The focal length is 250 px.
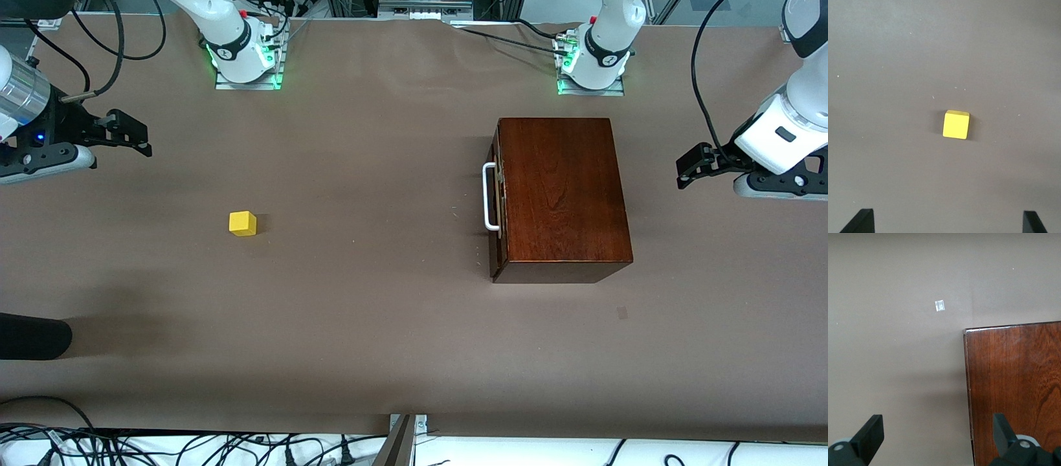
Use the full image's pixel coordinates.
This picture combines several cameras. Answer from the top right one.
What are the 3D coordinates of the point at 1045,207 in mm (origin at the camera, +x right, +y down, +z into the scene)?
(239, 218, 576)

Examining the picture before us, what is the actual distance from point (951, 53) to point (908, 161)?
0.269m

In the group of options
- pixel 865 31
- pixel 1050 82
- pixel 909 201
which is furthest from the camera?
pixel 909 201

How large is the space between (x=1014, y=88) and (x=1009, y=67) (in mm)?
46

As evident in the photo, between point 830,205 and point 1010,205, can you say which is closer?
point 1010,205

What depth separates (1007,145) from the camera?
564 millimetres

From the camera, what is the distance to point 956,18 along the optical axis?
533 millimetres

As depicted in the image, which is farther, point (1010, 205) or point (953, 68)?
point (1010, 205)

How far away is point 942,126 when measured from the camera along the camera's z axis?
579 millimetres

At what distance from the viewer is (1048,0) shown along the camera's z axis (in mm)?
499

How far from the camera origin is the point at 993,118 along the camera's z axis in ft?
1.830

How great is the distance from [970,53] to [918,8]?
14.1 centimetres

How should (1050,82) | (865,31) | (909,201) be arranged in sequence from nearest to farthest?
1. (1050,82)
2. (865,31)
3. (909,201)

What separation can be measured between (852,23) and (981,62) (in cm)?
29.0

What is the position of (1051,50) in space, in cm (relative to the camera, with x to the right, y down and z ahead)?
(22.4, -13.8, 51.5)

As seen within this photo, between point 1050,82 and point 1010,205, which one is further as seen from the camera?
point 1010,205

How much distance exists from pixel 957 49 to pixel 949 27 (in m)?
0.048

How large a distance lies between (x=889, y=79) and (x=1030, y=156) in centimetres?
36.0

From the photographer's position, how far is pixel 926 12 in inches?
21.28

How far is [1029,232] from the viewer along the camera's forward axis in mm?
128

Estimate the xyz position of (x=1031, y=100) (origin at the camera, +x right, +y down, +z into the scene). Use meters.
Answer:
(0.190, -0.035, 0.539)

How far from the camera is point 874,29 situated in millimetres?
563

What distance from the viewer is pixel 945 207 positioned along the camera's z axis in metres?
0.613
